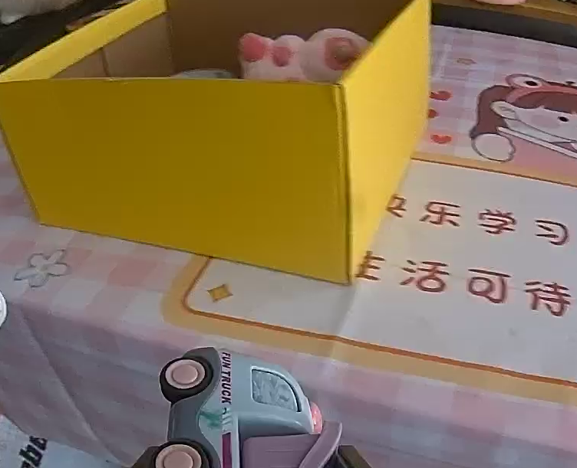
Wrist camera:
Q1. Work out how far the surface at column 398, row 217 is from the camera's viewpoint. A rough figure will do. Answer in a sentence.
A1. It's 362 millimetres away.

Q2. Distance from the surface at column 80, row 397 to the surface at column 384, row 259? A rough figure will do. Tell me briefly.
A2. Just about 227 millimetres.

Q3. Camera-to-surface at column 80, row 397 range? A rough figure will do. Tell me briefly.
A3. Depth: 371 millimetres.

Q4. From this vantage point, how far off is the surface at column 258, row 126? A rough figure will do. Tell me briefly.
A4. Roughly 270 millimetres.

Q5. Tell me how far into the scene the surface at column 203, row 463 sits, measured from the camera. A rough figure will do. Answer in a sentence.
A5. It's roughly 103 millimetres from the lens.

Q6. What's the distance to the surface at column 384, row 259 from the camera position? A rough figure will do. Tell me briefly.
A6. Estimated at 331 millimetres.

